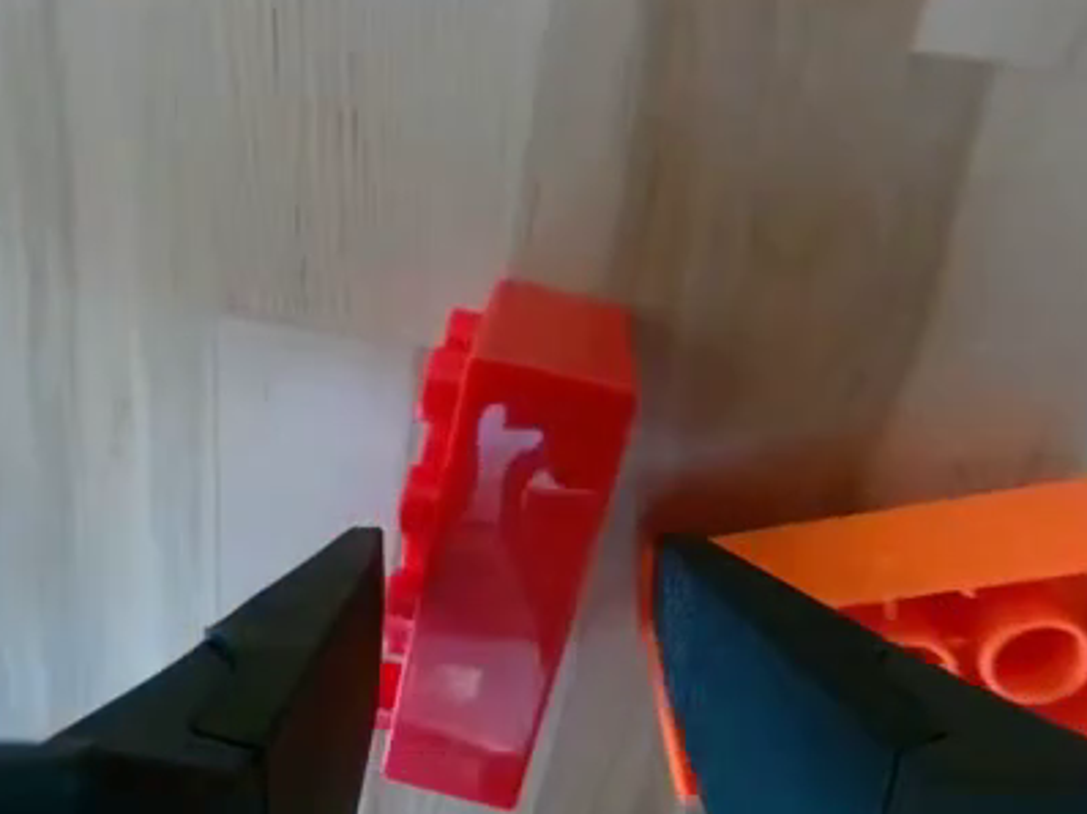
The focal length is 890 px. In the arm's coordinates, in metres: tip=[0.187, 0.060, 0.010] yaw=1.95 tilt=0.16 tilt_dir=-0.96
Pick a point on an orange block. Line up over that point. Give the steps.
Orange block: at (1025, 585)
Where the gripper would land: (533, 574)
Offset right in the picture ≈ 0.064 m
Offset up in the picture ≈ -0.005 m
Picture right, in the arm's axes = (cos(yaw), sin(yaw)) = (cos(1.95), sin(1.95)) = (-0.370, 0.929)
Picture up, in the arm's axes = (-sin(yaw), cos(yaw)) = (-0.929, -0.370)
Move = offset right · picture right + offset up · picture up = 0.064 · (-0.370, 0.929) + (-0.005) · (-0.929, -0.370) = (-0.019, 0.061) m
Goal = tip + move = (0.187, 0.060) + (-0.019, 0.061) = (0.168, 0.121) m
Length of the move = √((-0.019)² + 0.061²) = 0.064 m
Lined up already (within 0.02 m)? 0.064 ≥ 0.02, so no
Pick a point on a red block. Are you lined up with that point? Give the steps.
Red block: at (528, 383)
Where the gripper would land: (533, 574)
Offset right in the picture ≈ -0.001 m
Offset up in the picture ≈ 0.025 m
Picture right, in the arm's axes = (cos(yaw), sin(yaw)) = (cos(1.95), sin(1.95)) = (-0.370, 0.929)
Picture up, in the arm's axes = (-sin(yaw), cos(yaw)) = (-0.929, -0.370)
Move = offset right · picture right + offset up · picture up = -0.001 · (-0.370, 0.929) + 0.025 · (-0.929, -0.370) = (-0.023, -0.010) m
Goal = tip + move = (0.187, 0.060) + (-0.023, -0.010) = (0.164, 0.050) m
Length of the move = √((-0.023)² + (-0.010)²) = 0.025 m
Lined up (within 0.02 m)? 0.025 ≥ 0.02, so no
